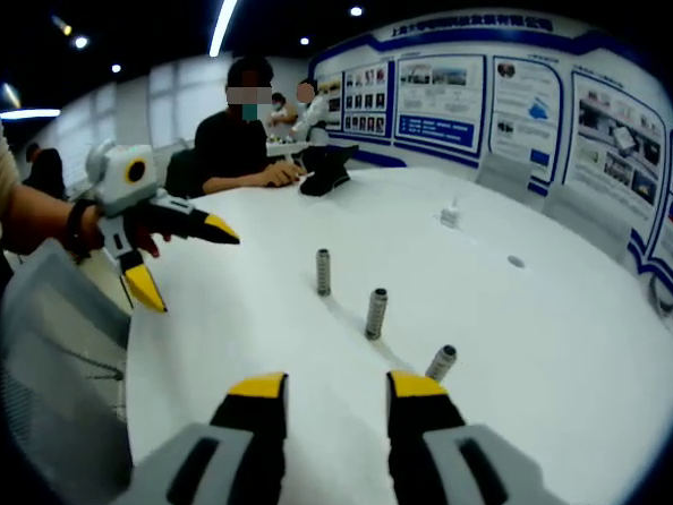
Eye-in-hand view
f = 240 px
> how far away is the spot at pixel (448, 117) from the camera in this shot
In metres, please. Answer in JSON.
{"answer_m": 1.915}
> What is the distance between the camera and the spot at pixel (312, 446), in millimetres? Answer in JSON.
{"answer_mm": 130}
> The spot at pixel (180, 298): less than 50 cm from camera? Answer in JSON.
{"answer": true}
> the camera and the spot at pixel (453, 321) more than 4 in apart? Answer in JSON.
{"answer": true}
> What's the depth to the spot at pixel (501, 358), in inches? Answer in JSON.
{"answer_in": 7.4}
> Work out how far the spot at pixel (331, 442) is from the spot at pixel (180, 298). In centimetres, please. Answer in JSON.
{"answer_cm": 25.1}
